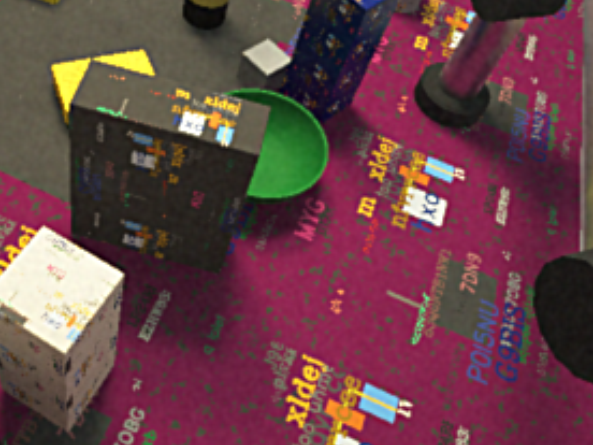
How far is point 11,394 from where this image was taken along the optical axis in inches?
24.10

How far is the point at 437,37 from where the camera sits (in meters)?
1.020

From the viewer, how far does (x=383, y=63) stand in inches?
37.93

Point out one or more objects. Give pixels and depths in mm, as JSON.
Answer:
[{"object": "box", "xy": [340, 35], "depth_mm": 760}]

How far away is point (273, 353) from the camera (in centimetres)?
70.2

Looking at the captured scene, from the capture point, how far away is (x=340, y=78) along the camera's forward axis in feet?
2.645

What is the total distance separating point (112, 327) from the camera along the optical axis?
0.563 m

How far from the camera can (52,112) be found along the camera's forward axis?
2.571 feet

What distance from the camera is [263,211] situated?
0.786 meters
